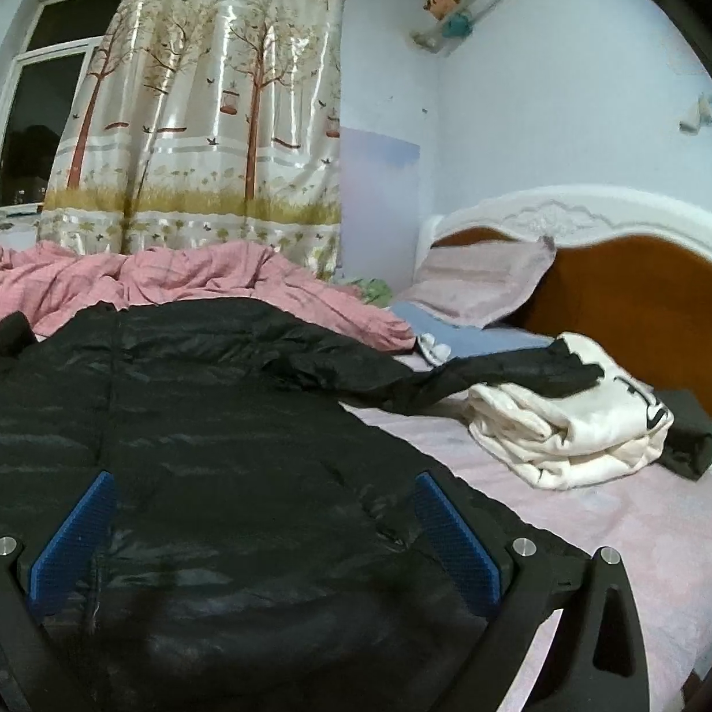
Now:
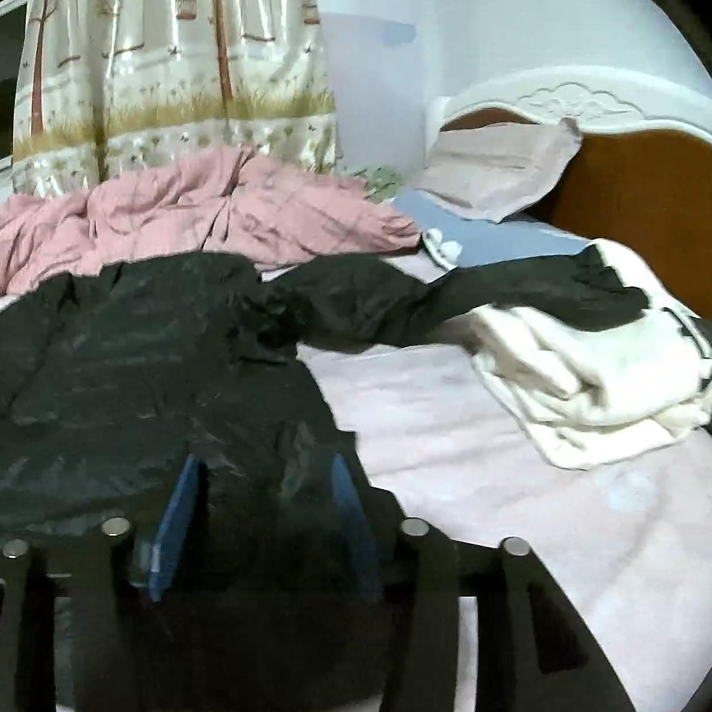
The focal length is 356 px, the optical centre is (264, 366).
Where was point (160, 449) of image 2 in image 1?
[252, 466]
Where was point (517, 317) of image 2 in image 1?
[502, 390]
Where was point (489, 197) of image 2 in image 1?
[474, 308]
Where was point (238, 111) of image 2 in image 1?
[256, 211]
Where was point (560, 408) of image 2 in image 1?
[539, 448]
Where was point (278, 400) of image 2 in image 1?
[334, 442]
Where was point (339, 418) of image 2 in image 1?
hidden
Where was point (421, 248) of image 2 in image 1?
[415, 350]
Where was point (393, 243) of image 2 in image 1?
[395, 344]
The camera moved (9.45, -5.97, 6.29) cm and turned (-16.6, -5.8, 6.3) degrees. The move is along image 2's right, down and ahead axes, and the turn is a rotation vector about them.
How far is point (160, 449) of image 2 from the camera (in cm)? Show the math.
Same point in image 1: (252, 466)
Lens distortion: small
Corrected for the turn = (252, 466) rotated by (16.6, 5.8, -6.3) degrees = (293, 359)
Disparity in x = 293 - 160 = 133 px
Pixels from centre = 293 - 264 = 29 px
Depth = (focal length * move right - pixels from centre * move ahead) / disparity = (356 * 9.45 - 29 * 6.29) / 133 = (3364.2 - 182.41) / 133 = 3181.79 / 133 = 23.9 cm
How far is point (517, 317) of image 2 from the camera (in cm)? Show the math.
Same point in image 1: (502, 390)
Lens distortion: too large to triangulate
Depth: about 25.4 cm
